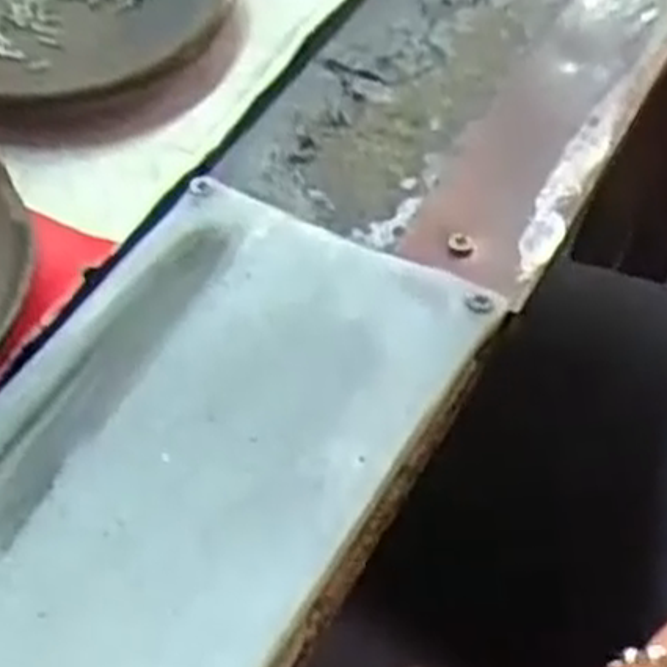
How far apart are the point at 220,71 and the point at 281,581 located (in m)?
0.181

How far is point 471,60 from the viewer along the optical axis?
1.312 ft

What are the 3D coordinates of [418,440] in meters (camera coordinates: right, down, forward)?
(0.021, 0.026, 0.296)

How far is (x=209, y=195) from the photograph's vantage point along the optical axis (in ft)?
1.117

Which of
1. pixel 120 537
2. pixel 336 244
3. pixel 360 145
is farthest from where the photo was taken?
pixel 360 145

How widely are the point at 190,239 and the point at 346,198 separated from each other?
52mm

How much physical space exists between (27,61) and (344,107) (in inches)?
3.91

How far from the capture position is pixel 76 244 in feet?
1.108

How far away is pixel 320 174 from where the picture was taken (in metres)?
0.360

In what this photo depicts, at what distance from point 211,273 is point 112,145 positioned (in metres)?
0.063

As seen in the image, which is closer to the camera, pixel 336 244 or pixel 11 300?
pixel 11 300

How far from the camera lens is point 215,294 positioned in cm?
31.8

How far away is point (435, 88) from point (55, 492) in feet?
0.615

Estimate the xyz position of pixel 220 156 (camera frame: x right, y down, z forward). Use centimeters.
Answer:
(-3.4, -5.2, 36.2)

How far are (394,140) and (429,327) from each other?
8.1 cm

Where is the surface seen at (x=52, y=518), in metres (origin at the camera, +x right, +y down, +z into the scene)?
(-0.064, 0.042, 0.271)

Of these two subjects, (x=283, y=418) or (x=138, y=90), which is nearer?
(x=283, y=418)

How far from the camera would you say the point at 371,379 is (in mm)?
304

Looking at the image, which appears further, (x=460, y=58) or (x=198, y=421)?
(x=460, y=58)

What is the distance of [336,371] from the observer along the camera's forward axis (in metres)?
0.305

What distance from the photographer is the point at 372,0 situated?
0.406m

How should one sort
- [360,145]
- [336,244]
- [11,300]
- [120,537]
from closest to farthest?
[120,537] → [11,300] → [336,244] → [360,145]

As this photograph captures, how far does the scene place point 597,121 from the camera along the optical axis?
1.214ft
